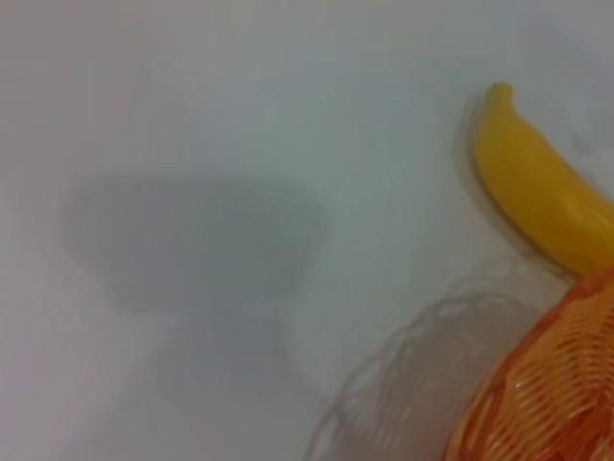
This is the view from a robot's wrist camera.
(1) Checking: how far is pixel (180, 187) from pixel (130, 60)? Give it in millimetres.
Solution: It comes to 69 millimetres.
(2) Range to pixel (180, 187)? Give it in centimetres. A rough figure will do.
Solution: It's about 25 centimetres away.
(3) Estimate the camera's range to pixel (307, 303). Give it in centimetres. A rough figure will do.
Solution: The camera is 25 centimetres from pixel (307, 303).
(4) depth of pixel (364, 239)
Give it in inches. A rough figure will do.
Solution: The camera is 11 inches from pixel (364, 239).
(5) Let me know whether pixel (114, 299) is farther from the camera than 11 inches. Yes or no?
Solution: no
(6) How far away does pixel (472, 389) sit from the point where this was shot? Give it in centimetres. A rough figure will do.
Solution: Looks like 26 centimetres.
